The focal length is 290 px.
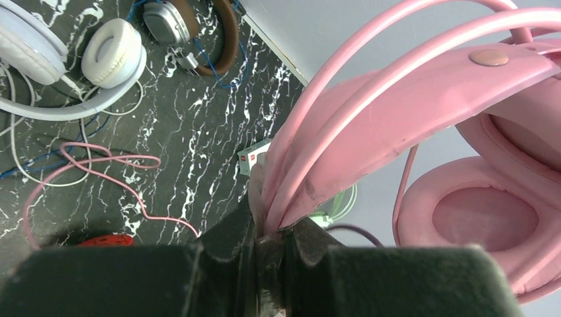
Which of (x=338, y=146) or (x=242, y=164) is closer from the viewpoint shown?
(x=338, y=146)

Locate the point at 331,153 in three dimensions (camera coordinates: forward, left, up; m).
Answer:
(0.097, -0.019, 0.003)

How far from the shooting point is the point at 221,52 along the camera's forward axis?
572mm

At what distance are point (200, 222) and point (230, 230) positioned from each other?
549 mm

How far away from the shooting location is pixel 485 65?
98mm

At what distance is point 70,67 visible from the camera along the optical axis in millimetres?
374

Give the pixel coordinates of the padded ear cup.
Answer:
(483, 218)

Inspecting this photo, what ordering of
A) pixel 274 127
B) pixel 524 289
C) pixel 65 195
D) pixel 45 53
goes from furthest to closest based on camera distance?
pixel 274 127 → pixel 65 195 → pixel 45 53 → pixel 524 289

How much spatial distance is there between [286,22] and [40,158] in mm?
519

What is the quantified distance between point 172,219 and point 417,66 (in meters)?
0.54

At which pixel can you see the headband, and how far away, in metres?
[397,98], 0.096 metres

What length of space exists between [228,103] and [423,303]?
0.61 m

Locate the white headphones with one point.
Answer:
(99,59)

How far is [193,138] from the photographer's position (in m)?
0.56

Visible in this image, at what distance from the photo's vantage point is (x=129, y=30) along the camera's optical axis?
0.36m

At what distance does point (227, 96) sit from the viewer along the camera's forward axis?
0.61 metres

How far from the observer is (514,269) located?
16.1 centimetres

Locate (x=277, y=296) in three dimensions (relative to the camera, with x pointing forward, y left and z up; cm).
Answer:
(10.4, -0.1, -4.9)

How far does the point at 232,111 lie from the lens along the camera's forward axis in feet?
2.06
